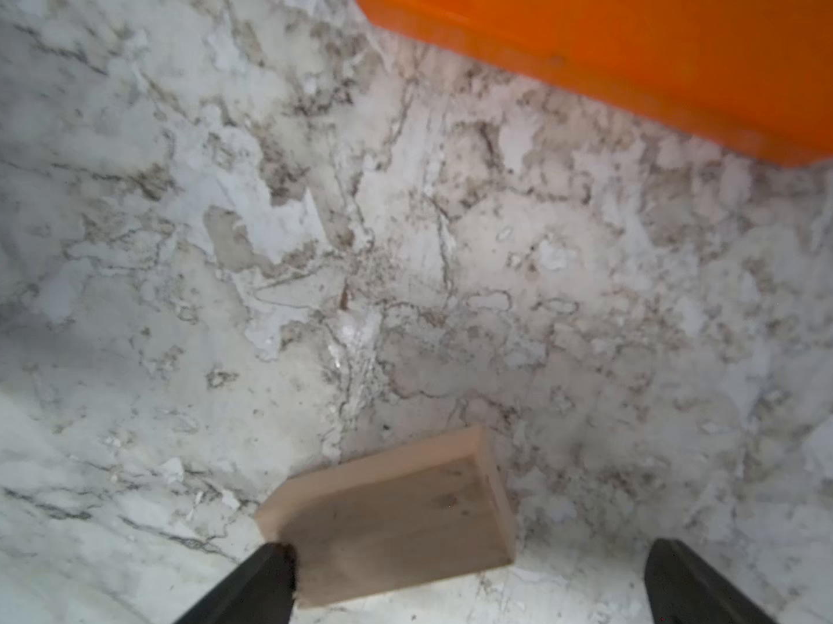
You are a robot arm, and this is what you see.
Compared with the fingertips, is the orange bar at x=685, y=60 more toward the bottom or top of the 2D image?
Top.
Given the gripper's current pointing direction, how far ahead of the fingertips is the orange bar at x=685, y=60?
13 millimetres.
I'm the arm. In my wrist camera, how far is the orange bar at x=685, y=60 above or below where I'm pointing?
Up 98 millimetres.
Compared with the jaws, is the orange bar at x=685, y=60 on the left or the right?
Right.
